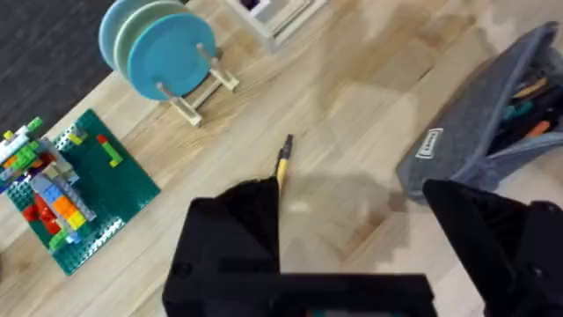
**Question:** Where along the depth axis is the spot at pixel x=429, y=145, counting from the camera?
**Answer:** about 14.0 inches

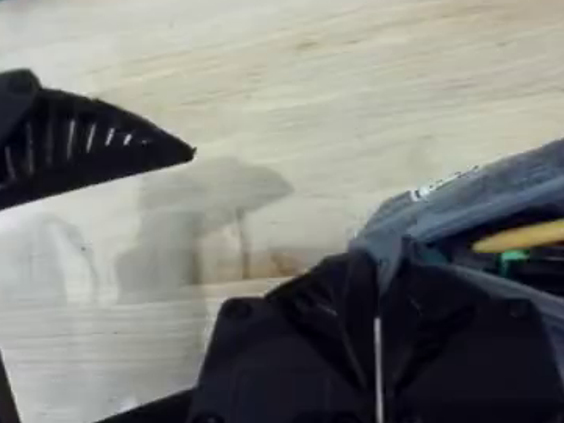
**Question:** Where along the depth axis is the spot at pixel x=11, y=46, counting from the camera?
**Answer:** about 18.0 inches

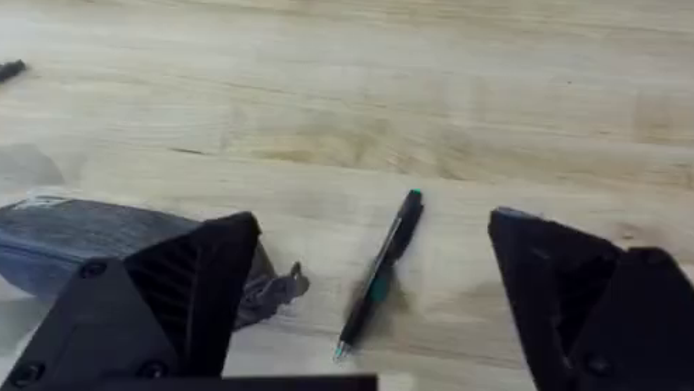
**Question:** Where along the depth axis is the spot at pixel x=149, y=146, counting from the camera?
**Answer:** about 18.0 inches

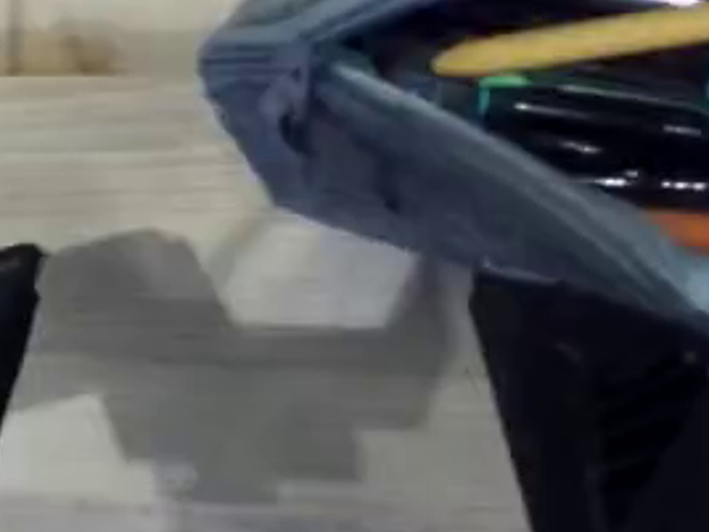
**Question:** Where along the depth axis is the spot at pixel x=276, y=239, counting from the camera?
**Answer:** about 11.9 inches

